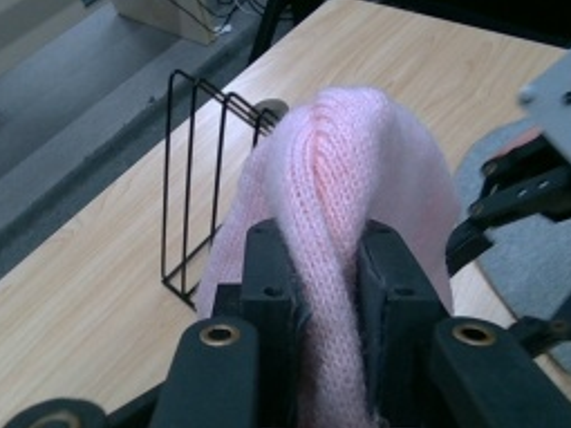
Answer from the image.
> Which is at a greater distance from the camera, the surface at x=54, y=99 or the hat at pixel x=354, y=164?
the surface at x=54, y=99
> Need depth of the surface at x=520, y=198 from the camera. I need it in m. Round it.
0.23 meters
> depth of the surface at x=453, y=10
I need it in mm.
1541 millimeters
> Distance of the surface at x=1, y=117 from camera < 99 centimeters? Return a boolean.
false
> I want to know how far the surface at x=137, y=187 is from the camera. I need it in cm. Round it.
54 centimeters
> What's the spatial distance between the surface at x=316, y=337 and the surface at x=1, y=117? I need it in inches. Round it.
77 inches
